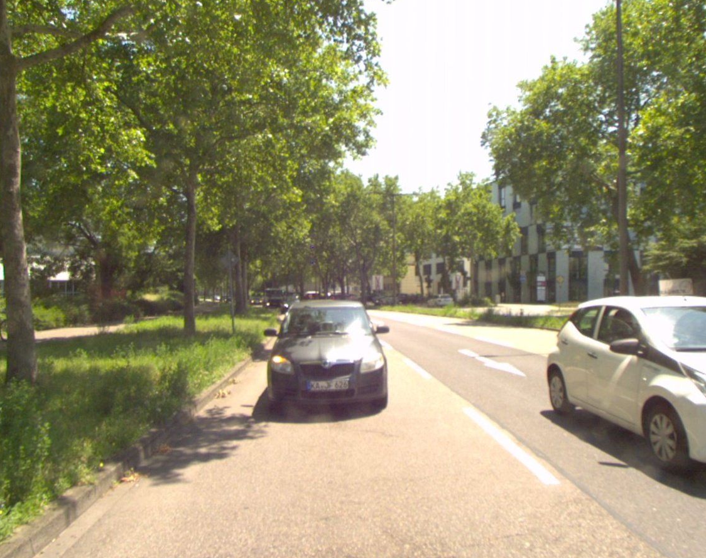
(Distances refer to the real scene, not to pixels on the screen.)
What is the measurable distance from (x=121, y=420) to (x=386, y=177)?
58.0m

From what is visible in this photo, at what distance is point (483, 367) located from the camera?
13138 mm

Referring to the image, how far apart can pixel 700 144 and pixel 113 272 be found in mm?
38220

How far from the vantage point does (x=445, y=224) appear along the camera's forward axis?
64.7 m

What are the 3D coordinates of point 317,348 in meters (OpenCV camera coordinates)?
(-0.49, 0.96, 7.80)

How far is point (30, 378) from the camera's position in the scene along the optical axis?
320 inches

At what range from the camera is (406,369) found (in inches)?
506

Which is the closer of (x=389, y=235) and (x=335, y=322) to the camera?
(x=335, y=322)

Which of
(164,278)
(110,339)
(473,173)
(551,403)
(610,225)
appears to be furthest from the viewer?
(473,173)

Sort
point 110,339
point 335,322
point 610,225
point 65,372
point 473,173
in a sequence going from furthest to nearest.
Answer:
point 473,173 → point 610,225 → point 110,339 → point 65,372 → point 335,322

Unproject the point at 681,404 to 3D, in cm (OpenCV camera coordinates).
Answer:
(281, 108, 490)

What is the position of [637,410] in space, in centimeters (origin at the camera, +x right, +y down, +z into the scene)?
(254, 118, 511)

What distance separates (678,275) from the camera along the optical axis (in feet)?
146

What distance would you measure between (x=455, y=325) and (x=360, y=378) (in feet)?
76.4

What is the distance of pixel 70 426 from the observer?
6.55 m

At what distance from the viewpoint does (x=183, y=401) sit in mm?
7693

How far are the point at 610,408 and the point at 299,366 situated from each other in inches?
142

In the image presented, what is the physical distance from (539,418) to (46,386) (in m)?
7.09

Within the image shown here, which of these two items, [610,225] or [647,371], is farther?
[610,225]

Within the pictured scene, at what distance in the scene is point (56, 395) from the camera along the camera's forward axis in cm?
860

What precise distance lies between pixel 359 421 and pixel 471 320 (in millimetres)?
26550

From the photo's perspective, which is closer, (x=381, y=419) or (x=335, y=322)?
(x=381, y=419)

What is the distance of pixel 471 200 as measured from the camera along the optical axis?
6517 centimetres
